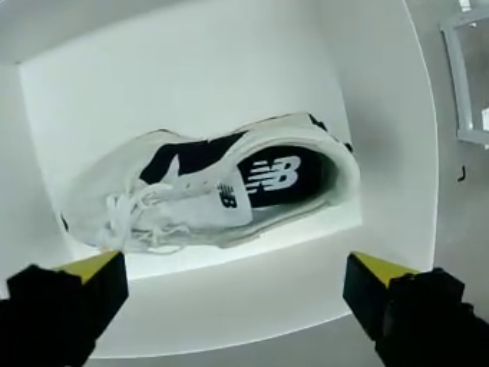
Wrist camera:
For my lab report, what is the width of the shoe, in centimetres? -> Roughly 9.0 centimeters
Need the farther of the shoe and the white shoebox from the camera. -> The white shoebox
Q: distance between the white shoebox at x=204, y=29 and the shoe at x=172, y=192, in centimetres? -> Roughly 17.4 centimeters
